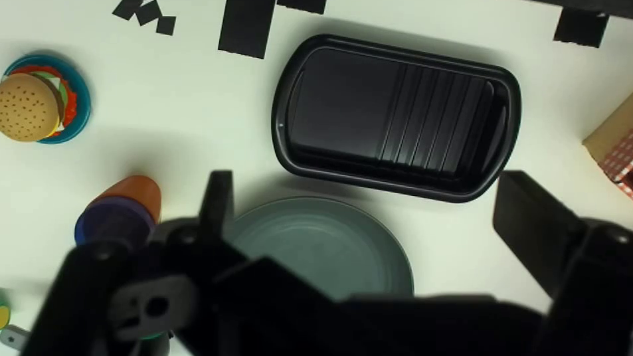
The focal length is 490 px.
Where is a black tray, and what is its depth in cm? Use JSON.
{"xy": [396, 117], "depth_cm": 53.1}
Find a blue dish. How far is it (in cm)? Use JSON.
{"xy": [42, 60], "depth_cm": 51.0}
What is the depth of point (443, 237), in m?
0.575
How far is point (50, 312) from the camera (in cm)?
9.1
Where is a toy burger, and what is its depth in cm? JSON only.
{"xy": [40, 101], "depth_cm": 47.3}
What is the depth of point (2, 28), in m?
0.509
